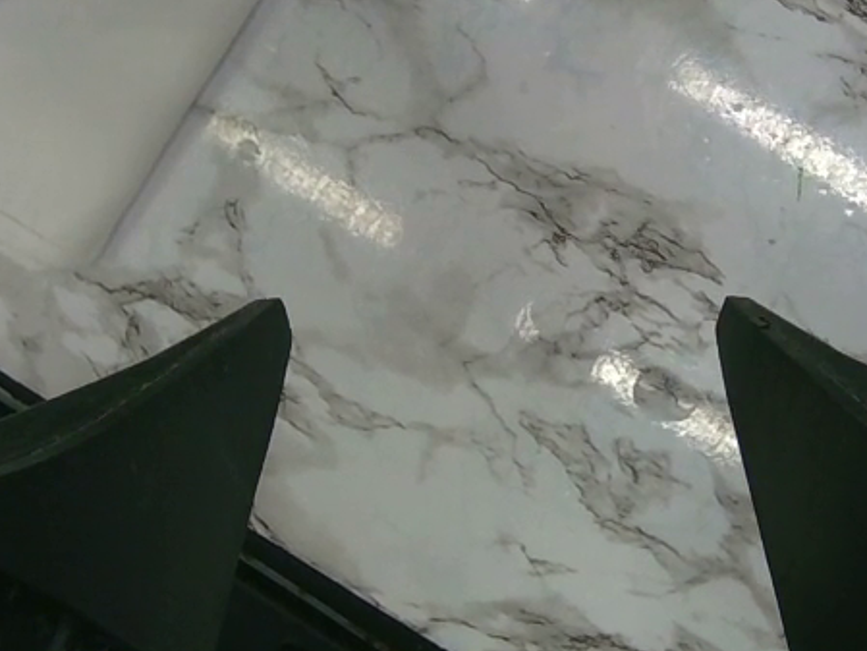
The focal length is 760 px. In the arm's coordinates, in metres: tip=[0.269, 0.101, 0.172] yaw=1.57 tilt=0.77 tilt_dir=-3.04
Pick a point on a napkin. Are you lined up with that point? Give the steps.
Napkin: pixel (72, 85)
Spot straight below the gripper: (556, 225)
Error right in the picture: about -0.191 m
Error up in the picture: about 0.058 m
Picture right, in the arm's axes = (cos(yaw), sin(yaw)) = (cos(1.57), sin(1.57)) = (0.001, 1.000)
Picture up, in the arm's axes = (-sin(yaw), cos(yaw)) = (-1.000, 0.001)
Move = error right * picture right + error up * picture up = -0.191 * (0.001, 1.000) + 0.058 * (-1.000, 0.001) = (-0.058, -0.191) m
Goal = tip + move = (0.269, 0.101) + (-0.058, -0.191) = (0.211, -0.090) m
Distance to move = sqrt((-0.058)^2 + (-0.191)^2) = 0.200 m
Lined up (within 0.02 m)? 0.200 >= 0.02, so no
